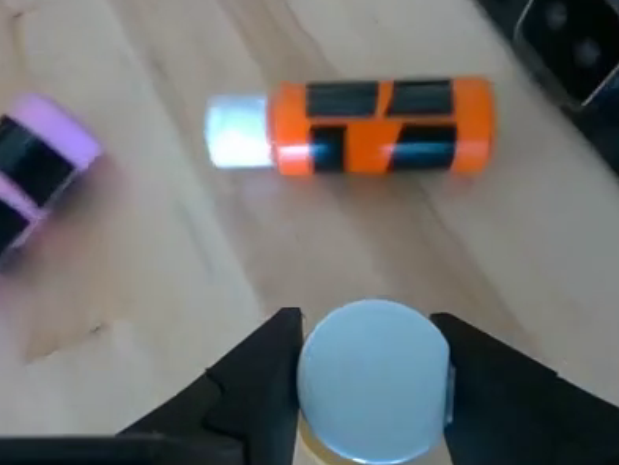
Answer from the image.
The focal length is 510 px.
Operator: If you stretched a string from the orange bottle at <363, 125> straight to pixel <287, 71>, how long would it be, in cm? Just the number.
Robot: 6.3
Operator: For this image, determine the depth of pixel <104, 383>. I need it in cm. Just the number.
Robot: 18.4
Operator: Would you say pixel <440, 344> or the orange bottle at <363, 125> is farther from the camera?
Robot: orange bottle at <363, 125>
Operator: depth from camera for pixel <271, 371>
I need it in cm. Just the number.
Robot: 7.6
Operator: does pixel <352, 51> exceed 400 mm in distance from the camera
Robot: no
